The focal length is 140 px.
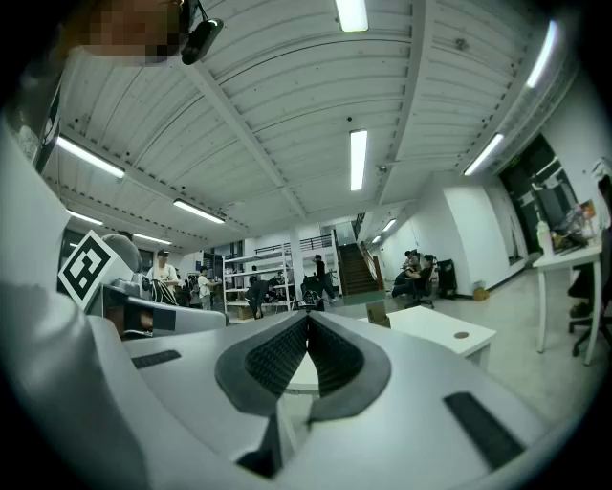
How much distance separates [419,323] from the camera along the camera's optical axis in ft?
1.762

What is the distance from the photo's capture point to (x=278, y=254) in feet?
11.688

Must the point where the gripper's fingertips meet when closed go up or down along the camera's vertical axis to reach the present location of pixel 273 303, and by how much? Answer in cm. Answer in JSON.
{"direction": "down", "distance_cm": 141.5}

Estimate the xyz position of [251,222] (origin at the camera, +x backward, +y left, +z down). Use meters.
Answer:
(-4.113, 1.640, -0.574)

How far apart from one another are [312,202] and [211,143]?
2439 millimetres

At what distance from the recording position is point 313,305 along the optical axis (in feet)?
8.797

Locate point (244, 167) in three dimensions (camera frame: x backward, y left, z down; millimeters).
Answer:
(-2089, 1022, -1217)

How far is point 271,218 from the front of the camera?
4046 millimetres

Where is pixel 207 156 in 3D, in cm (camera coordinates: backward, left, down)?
(-171.4, 147.4, -126.9)

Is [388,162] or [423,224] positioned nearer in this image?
[388,162]

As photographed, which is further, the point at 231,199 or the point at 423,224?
the point at 423,224

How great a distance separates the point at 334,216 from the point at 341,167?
1548 mm

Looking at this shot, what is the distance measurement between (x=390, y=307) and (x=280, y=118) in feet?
13.508

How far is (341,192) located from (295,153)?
1.561 m

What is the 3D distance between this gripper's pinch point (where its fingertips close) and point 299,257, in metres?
3.651

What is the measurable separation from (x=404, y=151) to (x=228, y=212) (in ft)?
13.279

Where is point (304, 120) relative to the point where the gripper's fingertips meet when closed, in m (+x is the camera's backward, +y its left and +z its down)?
(-1.374, 0.026, -1.563)

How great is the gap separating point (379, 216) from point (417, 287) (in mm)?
2551

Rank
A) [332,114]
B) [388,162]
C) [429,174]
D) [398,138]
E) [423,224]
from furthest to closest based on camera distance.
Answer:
[423,224], [429,174], [388,162], [398,138], [332,114]

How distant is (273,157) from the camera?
6.605 ft

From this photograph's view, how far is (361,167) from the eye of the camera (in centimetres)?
185.5

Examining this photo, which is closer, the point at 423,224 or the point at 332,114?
the point at 332,114

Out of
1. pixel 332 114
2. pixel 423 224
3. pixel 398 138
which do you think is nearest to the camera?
pixel 332 114

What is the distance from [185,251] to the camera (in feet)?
15.362

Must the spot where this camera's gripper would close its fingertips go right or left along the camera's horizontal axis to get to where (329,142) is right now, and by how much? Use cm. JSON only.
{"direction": "right", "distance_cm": 33.0}

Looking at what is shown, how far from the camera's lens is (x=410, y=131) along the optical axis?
159.7 cm

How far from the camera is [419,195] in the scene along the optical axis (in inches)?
125.98
